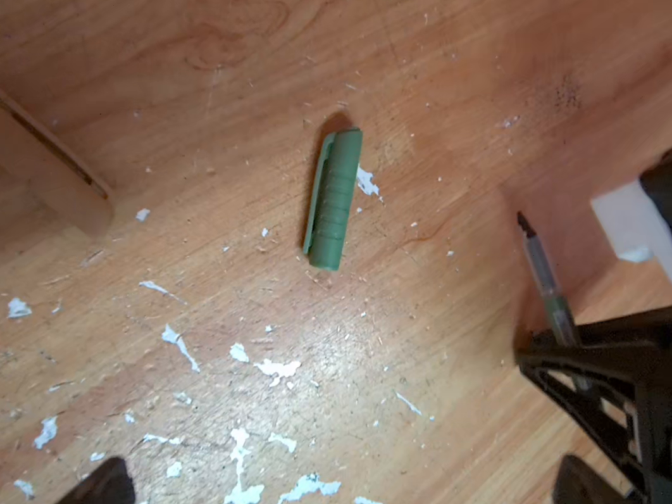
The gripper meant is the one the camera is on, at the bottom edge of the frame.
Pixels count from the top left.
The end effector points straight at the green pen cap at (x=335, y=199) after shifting 0.0 centimeters to the left and 2.0 centimeters up.
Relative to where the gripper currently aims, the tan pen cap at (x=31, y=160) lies 10.2 centimeters to the left and 4.6 centimeters up.
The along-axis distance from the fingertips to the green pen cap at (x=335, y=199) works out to 10.7 centimeters.
